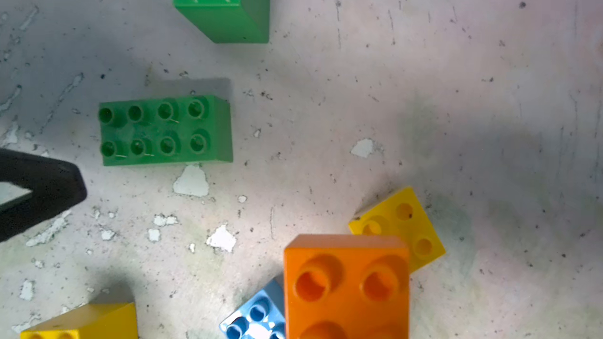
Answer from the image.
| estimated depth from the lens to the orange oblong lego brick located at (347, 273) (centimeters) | 7.7 |
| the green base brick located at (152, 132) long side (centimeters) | 6.6 |
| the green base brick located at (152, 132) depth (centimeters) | 16.6 |
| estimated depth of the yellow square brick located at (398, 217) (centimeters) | 13.8 |
